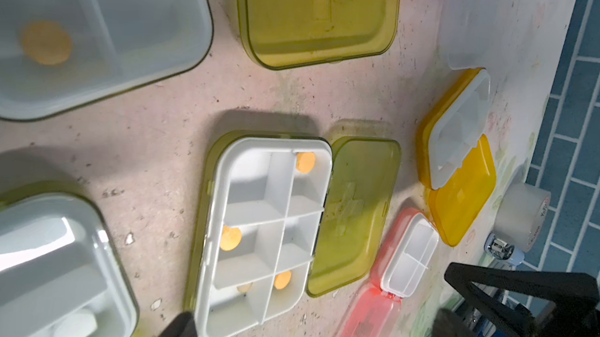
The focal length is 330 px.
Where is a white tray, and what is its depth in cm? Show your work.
Position in the image: (268, 199)
Edges: (248, 327), (278, 139)
Span in the image = √((278 - 248)² + (327 - 139)²) = 190 px
Real span ≈ 9.4 cm
Depth = focal length × real span / span in the image = 330 × 9.4 / 190 = 16.3 cm
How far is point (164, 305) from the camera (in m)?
0.146
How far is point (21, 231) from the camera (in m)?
0.093
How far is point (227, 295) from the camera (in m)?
0.164
